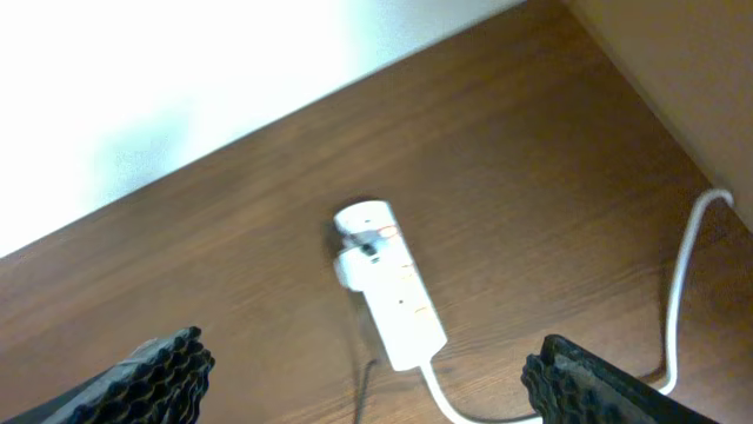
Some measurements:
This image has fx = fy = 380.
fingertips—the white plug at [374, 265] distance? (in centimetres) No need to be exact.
34 cm
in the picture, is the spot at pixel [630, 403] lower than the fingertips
yes
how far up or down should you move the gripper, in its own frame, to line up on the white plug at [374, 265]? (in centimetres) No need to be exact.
down 17 cm
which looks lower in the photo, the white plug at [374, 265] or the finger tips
the finger tips
